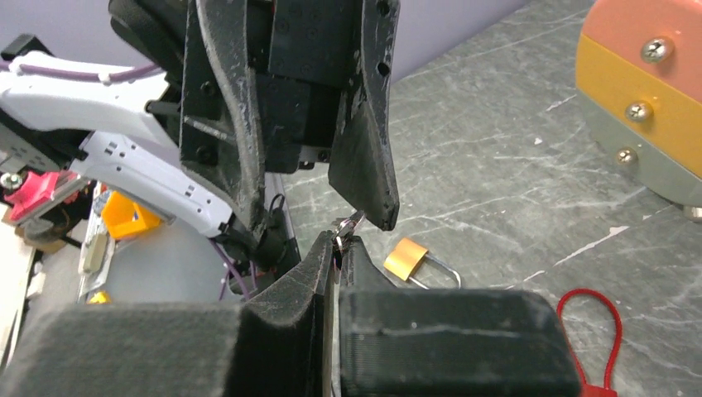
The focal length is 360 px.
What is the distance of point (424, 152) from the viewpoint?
0.646 meters

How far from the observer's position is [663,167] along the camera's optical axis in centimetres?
38.9

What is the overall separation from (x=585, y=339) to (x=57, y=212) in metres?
1.609

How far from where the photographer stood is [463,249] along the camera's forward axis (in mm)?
515

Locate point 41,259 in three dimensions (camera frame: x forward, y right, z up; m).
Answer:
(2.714, -2.412, -0.478)

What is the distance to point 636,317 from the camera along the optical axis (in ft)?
1.278

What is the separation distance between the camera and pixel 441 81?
73.0cm

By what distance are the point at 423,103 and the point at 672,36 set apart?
436mm

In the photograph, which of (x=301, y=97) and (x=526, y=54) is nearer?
(x=301, y=97)

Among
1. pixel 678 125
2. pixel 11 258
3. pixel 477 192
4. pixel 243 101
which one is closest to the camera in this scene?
pixel 243 101

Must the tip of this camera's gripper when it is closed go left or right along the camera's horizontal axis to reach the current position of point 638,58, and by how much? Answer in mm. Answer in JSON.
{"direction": "right", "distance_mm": 282}

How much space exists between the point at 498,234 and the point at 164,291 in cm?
64.5

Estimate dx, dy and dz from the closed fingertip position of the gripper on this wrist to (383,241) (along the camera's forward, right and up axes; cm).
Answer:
(42.9, 4.8, -5.4)

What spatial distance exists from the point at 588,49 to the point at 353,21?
361 millimetres

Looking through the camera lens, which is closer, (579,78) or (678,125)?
(678,125)

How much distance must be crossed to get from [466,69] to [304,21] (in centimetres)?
62.0

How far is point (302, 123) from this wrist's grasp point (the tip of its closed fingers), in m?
0.077

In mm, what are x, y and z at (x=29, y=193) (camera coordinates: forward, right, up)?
(1184, -1094, 12)

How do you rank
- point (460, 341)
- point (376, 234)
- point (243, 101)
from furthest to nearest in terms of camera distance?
1. point (376, 234)
2. point (243, 101)
3. point (460, 341)

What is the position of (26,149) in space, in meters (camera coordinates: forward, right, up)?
(0.379, -0.353, 0.051)

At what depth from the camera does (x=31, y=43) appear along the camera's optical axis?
0.351m

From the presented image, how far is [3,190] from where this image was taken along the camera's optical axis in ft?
3.837

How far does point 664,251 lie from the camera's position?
1.350 ft

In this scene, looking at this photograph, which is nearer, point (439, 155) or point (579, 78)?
point (579, 78)

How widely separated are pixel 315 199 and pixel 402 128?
0.218 meters

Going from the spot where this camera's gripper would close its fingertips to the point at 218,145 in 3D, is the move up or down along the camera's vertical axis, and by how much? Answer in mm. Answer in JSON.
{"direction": "up", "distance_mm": 43}

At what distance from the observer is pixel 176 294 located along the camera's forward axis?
0.708 m
